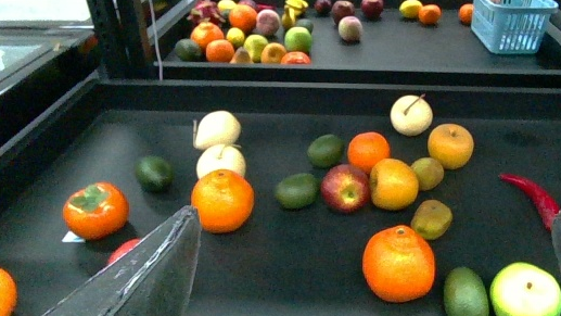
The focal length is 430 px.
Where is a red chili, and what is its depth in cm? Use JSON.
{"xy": [548, 207], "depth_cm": 68.8}
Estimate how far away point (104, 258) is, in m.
0.640
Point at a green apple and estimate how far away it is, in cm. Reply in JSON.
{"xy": [524, 292], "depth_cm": 52.0}
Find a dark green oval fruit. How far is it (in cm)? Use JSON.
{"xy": [297, 191], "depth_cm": 70.9}
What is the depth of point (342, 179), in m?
0.695
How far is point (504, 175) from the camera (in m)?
0.783
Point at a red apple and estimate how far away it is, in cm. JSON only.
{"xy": [345, 192], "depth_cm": 68.7}
